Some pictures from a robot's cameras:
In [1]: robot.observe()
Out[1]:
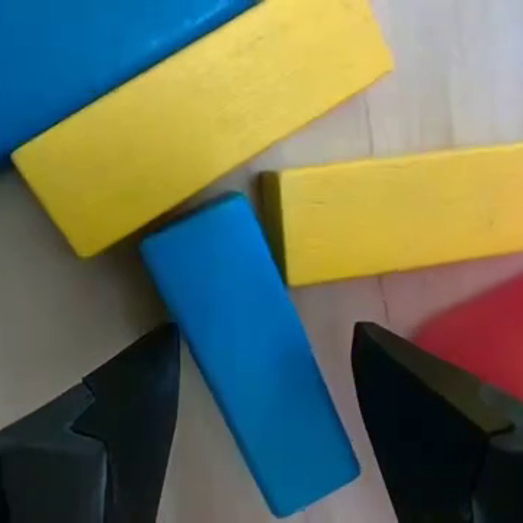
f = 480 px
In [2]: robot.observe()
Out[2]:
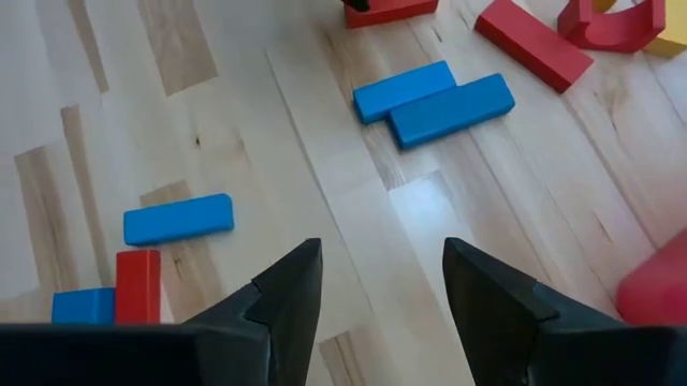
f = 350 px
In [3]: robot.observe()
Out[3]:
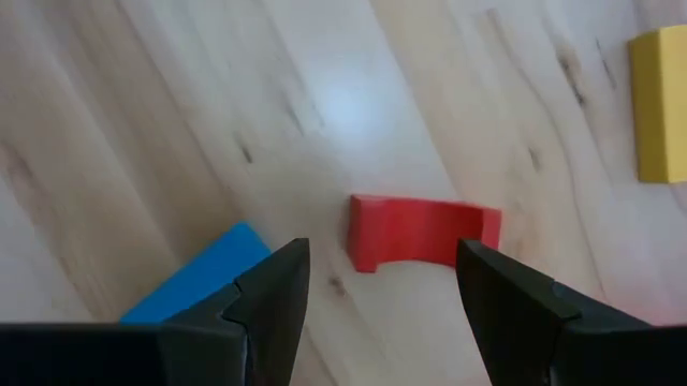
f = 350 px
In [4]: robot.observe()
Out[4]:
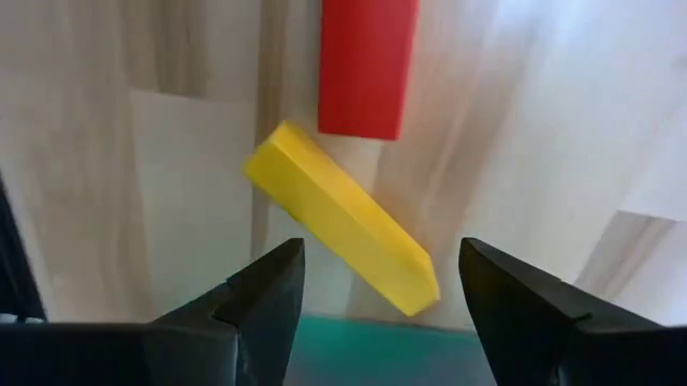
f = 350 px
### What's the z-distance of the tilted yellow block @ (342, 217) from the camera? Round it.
0.11 m

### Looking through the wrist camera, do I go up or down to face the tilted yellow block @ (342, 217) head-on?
Up

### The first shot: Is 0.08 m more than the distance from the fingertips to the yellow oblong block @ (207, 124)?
Yes

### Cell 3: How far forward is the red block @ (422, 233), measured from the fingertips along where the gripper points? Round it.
0.05 m

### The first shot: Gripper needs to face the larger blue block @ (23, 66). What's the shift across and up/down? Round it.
Left by 0.05 m, then up by 0.06 m

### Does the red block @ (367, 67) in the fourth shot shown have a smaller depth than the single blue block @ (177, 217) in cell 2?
Yes

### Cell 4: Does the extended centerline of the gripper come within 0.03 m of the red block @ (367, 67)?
No

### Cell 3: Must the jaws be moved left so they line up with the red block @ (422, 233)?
No

